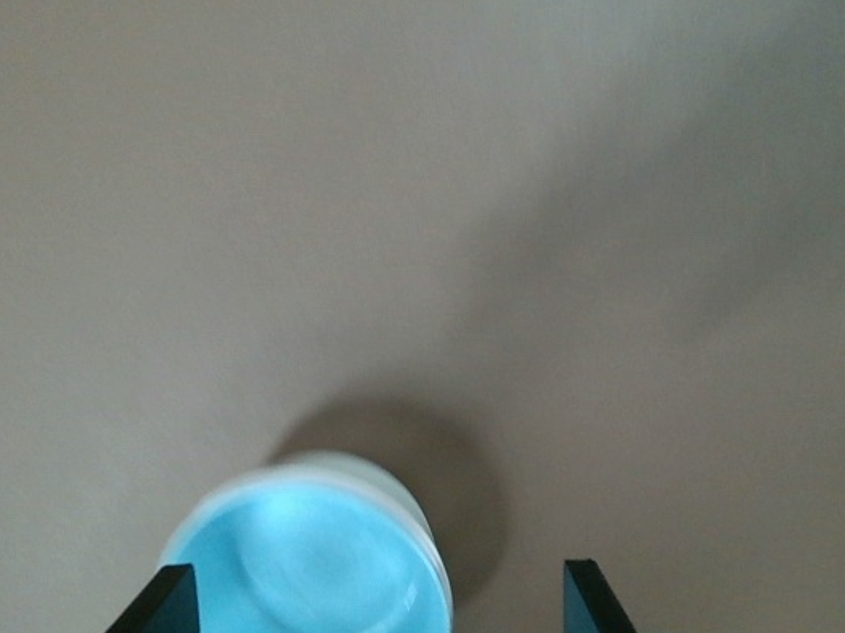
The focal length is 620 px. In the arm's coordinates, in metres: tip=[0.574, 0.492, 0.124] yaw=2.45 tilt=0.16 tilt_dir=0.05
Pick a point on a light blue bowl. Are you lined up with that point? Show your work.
Light blue bowl: pixel (323, 587)
Spot straight below the gripper: (426, 417)
Error right in the image ≈ -0.043 m
Error up in the image ≈ -0.070 m
Image right, in the arm's axes = (cos(yaw), sin(yaw)) = (cos(2.45), sin(2.45)) = (-0.770, 0.638)
Image up, in the arm's axes = (-sin(yaw), cos(yaw)) = (-0.638, -0.770)
Move = error right · image right + error up · image up = -0.043 · (-0.770, 0.638) + (-0.070) · (-0.638, -0.770) = (0.078, 0.026) m
Goal = tip + move = (0.574, 0.492) + (0.078, 0.026) = (0.652, 0.518) m
Distance to move = √(0.078² + 0.026²) = 0.082 m
Lined up (within 0.02 m)? 0.082 ≥ 0.02, so no
